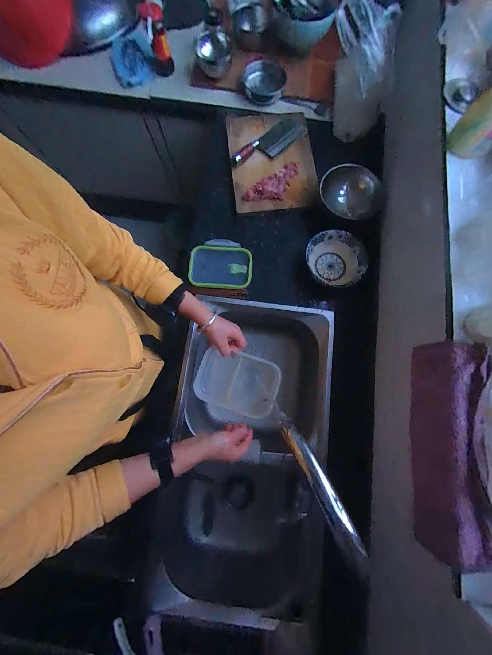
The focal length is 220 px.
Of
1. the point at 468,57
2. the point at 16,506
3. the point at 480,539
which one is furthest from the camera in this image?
the point at 468,57

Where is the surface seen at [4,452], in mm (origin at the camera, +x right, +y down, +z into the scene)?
(-200, 104, 182)

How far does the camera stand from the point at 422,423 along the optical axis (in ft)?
1.199

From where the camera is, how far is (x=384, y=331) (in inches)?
26.18

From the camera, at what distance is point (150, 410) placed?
2.268ft

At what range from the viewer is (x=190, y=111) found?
2.560 ft

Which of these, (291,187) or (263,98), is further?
(263,98)

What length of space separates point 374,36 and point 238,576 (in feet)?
4.548

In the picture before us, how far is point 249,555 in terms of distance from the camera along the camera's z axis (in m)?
0.600

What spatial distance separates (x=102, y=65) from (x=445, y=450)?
1501mm

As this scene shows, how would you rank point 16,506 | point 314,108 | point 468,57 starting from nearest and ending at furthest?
1. point 16,506
2. point 468,57
3. point 314,108

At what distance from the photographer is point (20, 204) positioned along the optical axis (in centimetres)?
19.7

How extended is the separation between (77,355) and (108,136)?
1175mm

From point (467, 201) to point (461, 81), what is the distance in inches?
9.80

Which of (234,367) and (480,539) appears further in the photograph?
(234,367)

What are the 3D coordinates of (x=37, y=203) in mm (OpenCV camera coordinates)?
(-203, -120, 213)

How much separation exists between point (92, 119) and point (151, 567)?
152.2 cm

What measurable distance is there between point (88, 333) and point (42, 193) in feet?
0.474

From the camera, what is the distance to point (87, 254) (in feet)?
0.990

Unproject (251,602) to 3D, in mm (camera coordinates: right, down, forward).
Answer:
(12, 630, 502)

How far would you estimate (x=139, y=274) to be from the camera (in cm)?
40.7

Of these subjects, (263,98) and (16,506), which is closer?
(16,506)

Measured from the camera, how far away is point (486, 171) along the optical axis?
15.19 inches
